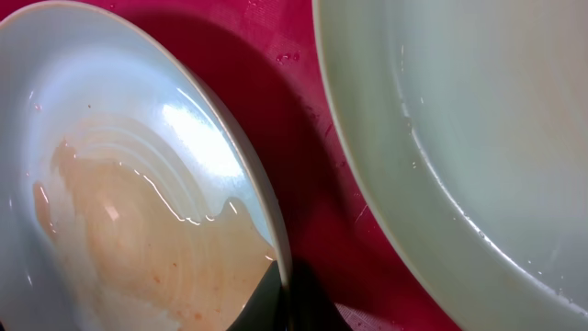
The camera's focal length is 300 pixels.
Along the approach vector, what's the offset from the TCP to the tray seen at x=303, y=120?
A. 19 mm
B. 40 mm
A
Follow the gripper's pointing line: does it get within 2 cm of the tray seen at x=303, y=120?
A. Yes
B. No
B
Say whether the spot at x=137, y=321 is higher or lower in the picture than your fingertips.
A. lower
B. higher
A
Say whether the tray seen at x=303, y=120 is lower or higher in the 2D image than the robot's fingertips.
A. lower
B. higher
B
